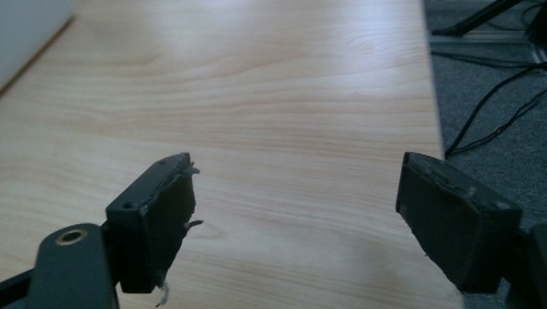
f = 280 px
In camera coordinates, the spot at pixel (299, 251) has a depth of 123mm.
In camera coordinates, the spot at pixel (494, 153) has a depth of 681mm.
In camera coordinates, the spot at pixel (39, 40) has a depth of 246mm.
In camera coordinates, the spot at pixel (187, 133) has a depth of 171mm.
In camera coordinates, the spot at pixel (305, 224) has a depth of 129mm.
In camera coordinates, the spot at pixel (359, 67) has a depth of 185mm.
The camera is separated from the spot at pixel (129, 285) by 69mm.
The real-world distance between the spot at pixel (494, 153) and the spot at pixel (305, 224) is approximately 765mm.
